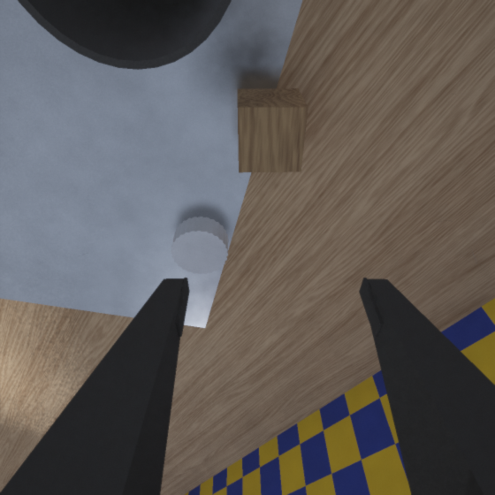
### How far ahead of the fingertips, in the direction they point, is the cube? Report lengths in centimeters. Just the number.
11.9

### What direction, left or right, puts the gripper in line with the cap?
left

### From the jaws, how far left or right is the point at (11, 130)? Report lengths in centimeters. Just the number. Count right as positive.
-17.7

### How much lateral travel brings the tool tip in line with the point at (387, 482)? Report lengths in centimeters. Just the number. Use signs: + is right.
+14.8

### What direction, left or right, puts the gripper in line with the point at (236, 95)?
left

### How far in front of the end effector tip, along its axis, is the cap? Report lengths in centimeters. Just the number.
13.5

